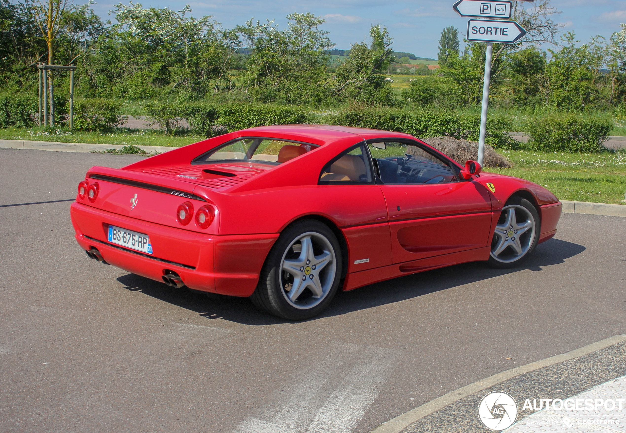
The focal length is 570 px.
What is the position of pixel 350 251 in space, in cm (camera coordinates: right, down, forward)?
(28, 26, 422)

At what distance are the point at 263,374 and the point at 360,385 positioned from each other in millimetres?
559

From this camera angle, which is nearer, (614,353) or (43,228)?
(614,353)

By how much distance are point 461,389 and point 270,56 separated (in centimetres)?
3656

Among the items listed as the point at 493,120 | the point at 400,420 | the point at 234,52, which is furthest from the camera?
the point at 234,52

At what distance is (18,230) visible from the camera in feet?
20.8

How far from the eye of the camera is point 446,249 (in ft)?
16.4

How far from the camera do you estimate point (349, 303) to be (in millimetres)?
4555

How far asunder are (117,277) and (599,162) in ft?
46.2

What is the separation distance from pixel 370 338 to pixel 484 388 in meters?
0.96

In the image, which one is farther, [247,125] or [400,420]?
[247,125]

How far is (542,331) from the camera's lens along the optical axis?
4.04m

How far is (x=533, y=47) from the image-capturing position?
35500 mm

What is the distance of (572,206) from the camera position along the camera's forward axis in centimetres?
898

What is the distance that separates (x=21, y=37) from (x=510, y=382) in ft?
135

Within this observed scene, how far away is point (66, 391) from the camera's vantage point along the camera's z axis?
2926 millimetres

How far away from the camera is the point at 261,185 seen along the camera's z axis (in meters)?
3.85

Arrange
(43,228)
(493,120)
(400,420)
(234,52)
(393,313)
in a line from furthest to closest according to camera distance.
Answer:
1. (234,52)
2. (493,120)
3. (43,228)
4. (393,313)
5. (400,420)

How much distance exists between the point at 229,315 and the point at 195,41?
3745 cm

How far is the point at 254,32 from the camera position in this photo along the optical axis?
42.8 metres

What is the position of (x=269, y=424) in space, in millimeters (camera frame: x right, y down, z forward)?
(-207, 989, 2688)

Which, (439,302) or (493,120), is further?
(493,120)

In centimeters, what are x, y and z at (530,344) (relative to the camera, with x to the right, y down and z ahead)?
(146, 85, 378)
